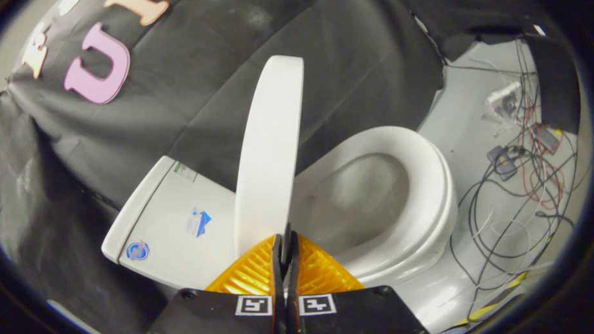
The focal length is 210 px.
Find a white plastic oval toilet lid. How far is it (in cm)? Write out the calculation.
Position in the image: (273, 124)
Endpoints: (241, 152), (295, 159)
Size in pixels = √((295 − 241)² + (159 − 152)²) = 54 px
Actual size ≈ 3.4 cm
Distance = focal length × actual size / size in pixels = 210 × 3.4 / 54 = 13.2 cm
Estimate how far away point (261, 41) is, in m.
0.603
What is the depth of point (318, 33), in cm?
62.4
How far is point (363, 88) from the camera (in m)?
0.711
